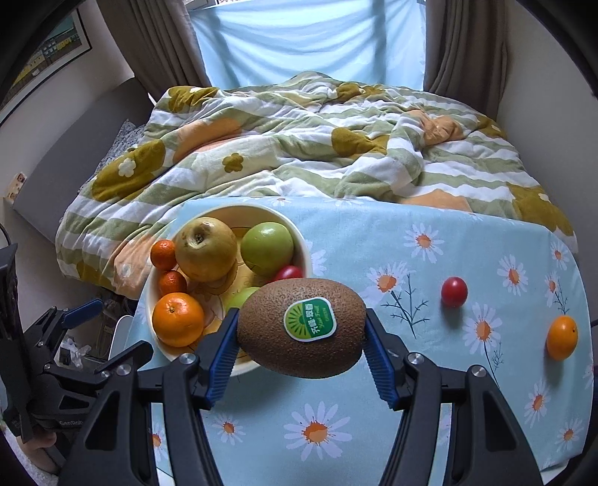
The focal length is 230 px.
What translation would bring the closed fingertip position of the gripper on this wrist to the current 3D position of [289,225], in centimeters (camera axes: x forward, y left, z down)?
(11.5, 1.2, -6.8)

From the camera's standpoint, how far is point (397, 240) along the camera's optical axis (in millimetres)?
257

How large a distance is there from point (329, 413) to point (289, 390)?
4.5 cm

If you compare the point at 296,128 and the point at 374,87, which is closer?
the point at 296,128

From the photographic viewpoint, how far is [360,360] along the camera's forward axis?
0.20 m

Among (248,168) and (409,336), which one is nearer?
(409,336)

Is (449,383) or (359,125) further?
(359,125)

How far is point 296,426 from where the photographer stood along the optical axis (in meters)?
0.18

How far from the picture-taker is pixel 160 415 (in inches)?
7.35

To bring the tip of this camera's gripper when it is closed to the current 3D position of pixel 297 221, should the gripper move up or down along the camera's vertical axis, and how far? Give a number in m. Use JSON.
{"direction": "up", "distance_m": 0.080}

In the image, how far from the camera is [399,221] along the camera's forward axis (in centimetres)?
27.0

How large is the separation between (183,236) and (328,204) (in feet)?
0.61

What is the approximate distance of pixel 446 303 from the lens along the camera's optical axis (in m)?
0.20

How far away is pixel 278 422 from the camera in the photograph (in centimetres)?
18.0

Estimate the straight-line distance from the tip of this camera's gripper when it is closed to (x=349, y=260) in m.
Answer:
0.14

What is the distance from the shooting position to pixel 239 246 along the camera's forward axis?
278mm

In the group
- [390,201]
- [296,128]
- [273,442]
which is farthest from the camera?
[296,128]

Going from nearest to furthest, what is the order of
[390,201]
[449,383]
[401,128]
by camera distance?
[449,383] → [390,201] → [401,128]

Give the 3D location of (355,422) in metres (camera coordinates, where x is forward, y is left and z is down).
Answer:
(0.171, -0.052, 0.157)

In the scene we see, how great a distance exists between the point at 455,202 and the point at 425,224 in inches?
11.01

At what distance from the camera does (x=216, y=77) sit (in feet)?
3.50

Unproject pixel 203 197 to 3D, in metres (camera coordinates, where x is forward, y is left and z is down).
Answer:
(0.644, 0.295, -0.178)

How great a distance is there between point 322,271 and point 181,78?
4.778 ft

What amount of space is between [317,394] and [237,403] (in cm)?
8.3

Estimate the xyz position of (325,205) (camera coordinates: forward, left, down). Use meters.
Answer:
(0.299, -0.034, -0.067)

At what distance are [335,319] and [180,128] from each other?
2.823 ft

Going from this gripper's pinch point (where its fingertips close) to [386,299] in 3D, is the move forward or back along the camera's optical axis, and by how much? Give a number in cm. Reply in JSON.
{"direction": "forward", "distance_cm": 9.7}
